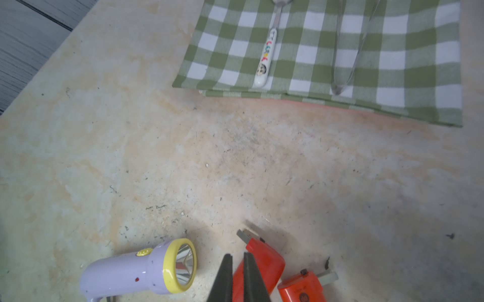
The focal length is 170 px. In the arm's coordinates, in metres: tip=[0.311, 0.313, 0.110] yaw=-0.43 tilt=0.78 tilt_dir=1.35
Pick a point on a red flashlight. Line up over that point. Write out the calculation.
Red flashlight: pixel (264, 264)
Spot straight below the gripper: (255, 240)
Error right in the picture: about 0.008 m
Error up in the picture: about -0.017 m
Picture right, in the arm's axes = (cos(yaw), sin(yaw)) = (cos(-0.43), sin(-0.43)) = (0.909, -0.417)
Picture up, in the arm's axes = (-sin(yaw), cos(yaw)) = (0.417, 0.909)
Move = error right * picture right + error up * picture up = 0.008 * (0.909, -0.417) + (-0.017) * (0.417, 0.909) = (0.000, -0.019) m
New position = tip + move = (0.311, 0.313) + (0.000, -0.019) = (0.311, 0.294) m
Length of the move = sqrt(0.000^2 + (-0.019)^2) = 0.019 m
Lined up before moving (within 0.02 m)? 0.019 < 0.02, so yes
